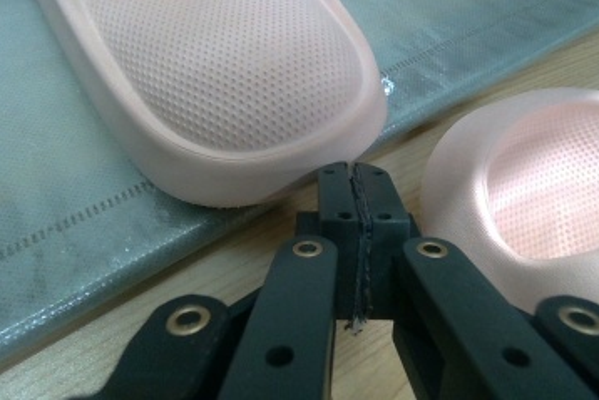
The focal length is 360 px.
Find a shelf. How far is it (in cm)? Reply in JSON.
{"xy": [47, 225], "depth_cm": 11.0}
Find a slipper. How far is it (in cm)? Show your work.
Pixel: (223, 91)
Edges: (92, 102), (385, 102)
Size in pixels = 385 − 92 = 293 px
Physical size ≈ 9.0 cm
Depth = focal length × physical size ÷ size in pixels = 360 × 9.0 ÷ 293 = 11.1 cm
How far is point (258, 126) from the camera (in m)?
0.100
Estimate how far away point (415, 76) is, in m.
0.156
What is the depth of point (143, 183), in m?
0.121
